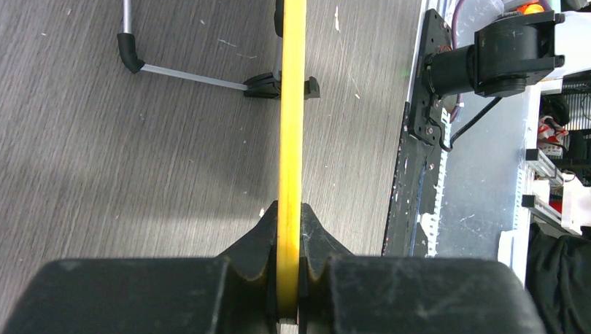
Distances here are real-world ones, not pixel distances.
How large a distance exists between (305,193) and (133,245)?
164 millimetres

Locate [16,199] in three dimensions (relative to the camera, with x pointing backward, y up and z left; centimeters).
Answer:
(-18.2, -1.9, 16.4)

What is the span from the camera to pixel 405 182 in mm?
438

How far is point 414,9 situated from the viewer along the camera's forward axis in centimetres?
45.9

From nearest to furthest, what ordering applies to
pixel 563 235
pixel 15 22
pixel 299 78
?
pixel 299 78 < pixel 15 22 < pixel 563 235

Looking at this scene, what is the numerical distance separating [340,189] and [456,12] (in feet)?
1.282

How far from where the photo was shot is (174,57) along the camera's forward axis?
0.241m

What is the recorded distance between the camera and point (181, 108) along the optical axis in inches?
9.61

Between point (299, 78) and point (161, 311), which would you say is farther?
point (299, 78)

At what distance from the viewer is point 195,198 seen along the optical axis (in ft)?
0.820

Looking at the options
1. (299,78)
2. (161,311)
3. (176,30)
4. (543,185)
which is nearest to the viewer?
(161,311)

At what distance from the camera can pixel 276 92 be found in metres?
0.287

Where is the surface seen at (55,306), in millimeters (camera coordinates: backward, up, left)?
(-30, -14, 24)

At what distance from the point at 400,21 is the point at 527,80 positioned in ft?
0.576

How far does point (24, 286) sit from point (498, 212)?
0.756m

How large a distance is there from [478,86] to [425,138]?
0.307 ft

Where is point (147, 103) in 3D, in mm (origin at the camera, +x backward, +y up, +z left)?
(-228, 46, 108)

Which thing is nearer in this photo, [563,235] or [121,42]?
[121,42]

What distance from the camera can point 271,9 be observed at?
0.298m

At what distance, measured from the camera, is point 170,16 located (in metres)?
0.239

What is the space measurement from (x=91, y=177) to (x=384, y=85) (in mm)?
344

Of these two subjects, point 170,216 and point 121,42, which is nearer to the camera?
point 121,42

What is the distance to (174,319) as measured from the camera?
30mm
